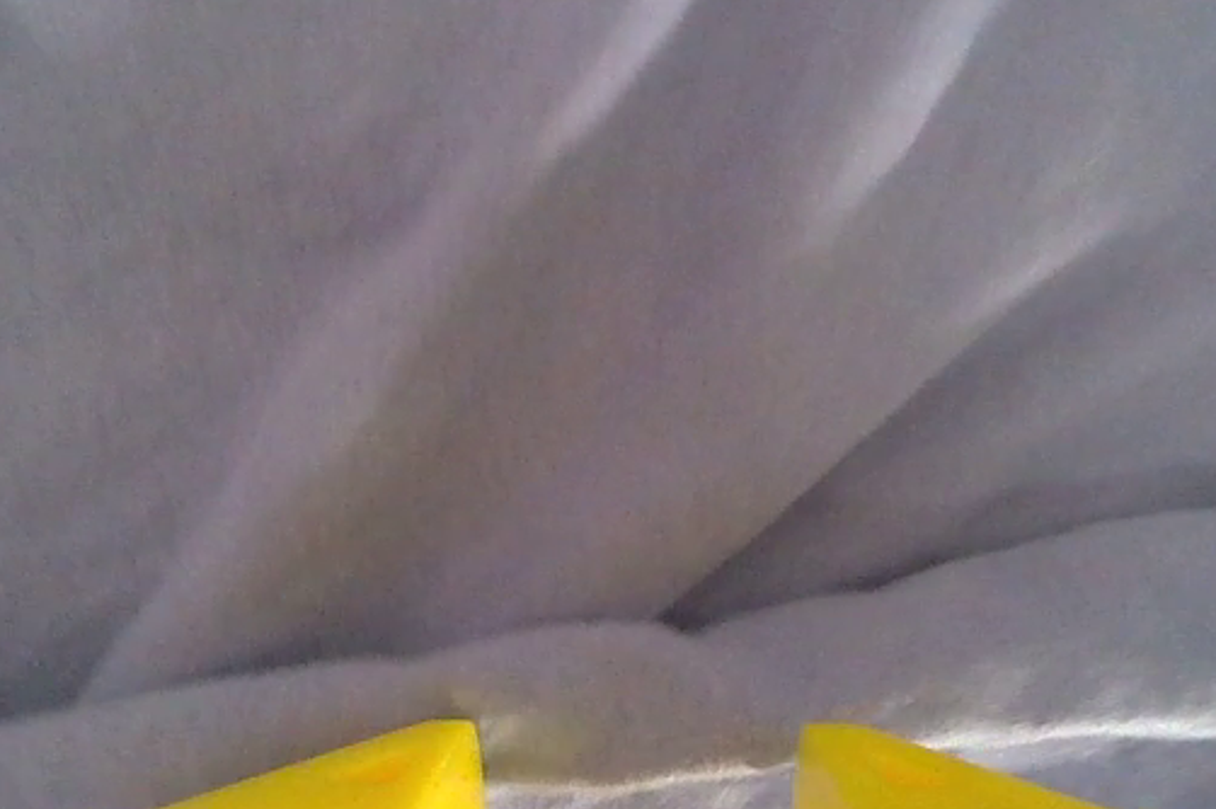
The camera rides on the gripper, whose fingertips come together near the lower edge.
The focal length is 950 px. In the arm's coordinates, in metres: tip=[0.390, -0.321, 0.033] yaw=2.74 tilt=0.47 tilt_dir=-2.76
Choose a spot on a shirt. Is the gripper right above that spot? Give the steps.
Shirt: at (589, 713)
Where the gripper would land: (619, 742)
Gap right in the picture ≈ -0.003 m
Gap up in the picture ≈ 0.004 m
Picture right, in the arm's axes = (cos(yaw), sin(yaw)) = (cos(2.74), sin(2.74)) = (-0.920, 0.391)
Picture up, in the arm's axes = (-sin(yaw), cos(yaw)) = (-0.391, -0.920)
Move = gap right × picture right + gap up × picture up = -0.003 × (-0.920, 0.391) + 0.004 × (-0.391, -0.920) = (0.001, -0.005) m
Target = tip + move = (0.390, -0.321) + (0.001, -0.005) = (0.391, -0.326) m
Distance to move = √(0.001² + (-0.005)²) = 0.005 m
Lined up (within 0.02 m)? 0.005 < 0.02, so yes
